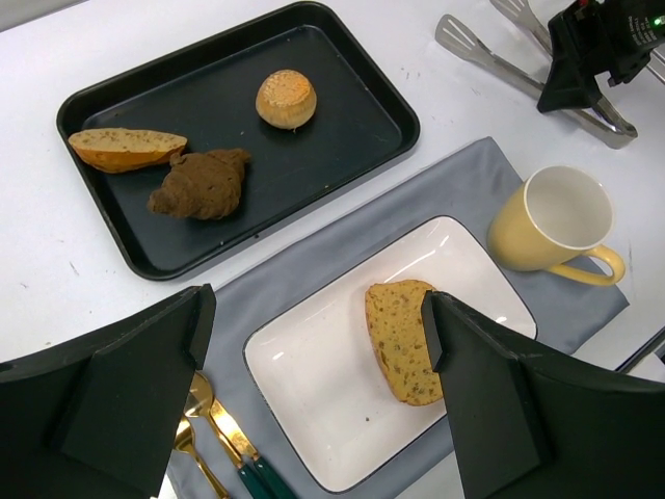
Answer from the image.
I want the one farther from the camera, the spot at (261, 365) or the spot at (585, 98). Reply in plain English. Ranking the spot at (261, 365) and the spot at (585, 98) by depth, the farther comes out as the spot at (585, 98).
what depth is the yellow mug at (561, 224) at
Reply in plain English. Along the camera's viewing axis, the yellow mug at (561, 224) is 388 millimeters out.
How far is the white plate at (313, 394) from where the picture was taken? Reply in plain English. The white plate at (313, 394) is at a depth of 364 millimeters.
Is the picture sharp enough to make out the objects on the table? Yes, it's fairly sharp and evenly lit.
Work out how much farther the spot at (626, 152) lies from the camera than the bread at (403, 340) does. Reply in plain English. The additional distance from the camera to the spot at (626, 152), beyond the bread at (403, 340), is 129 millimeters.
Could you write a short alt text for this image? A gripper reaches over a white plate holding a slice of bread, beside a yellow mug and a black tray of baked goods.
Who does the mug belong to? The photo can't tell me that.
